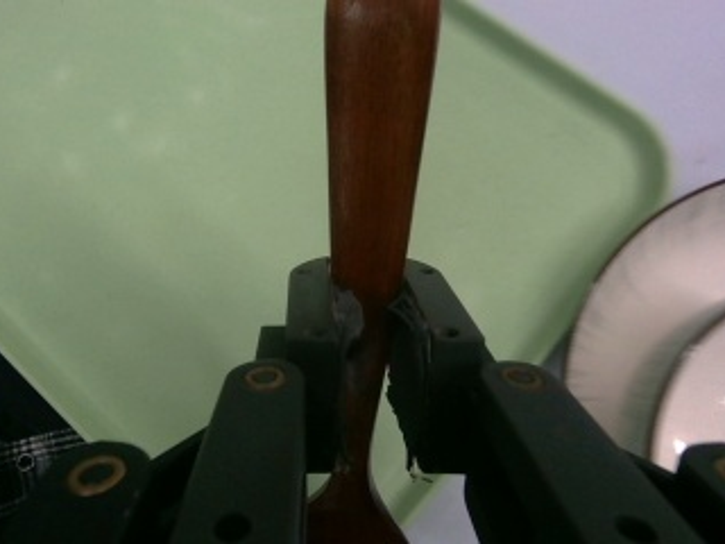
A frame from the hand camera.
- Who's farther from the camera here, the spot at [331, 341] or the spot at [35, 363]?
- The spot at [35, 363].
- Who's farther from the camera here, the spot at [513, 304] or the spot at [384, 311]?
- The spot at [513, 304].
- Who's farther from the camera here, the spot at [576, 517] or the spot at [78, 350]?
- The spot at [78, 350].
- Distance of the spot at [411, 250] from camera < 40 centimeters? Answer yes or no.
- Yes.
